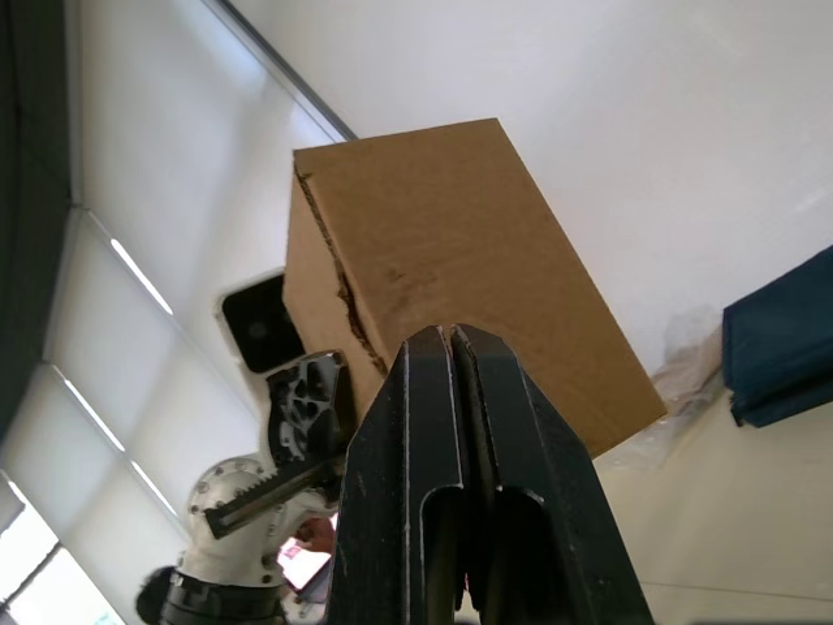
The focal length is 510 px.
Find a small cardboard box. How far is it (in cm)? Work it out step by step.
Location: (421, 228)
Endpoints: (347, 361), (564, 236)
Apparent span = √((564 - 347)² + (361 - 236)²) = 250 px
Real span ≈ 6.8 cm
Distance = focal length × real span / apparent span = 510 × 6.8 / 250 = 13.9 cm
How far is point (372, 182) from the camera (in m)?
0.129
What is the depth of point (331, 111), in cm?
100.2
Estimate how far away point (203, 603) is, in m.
0.275
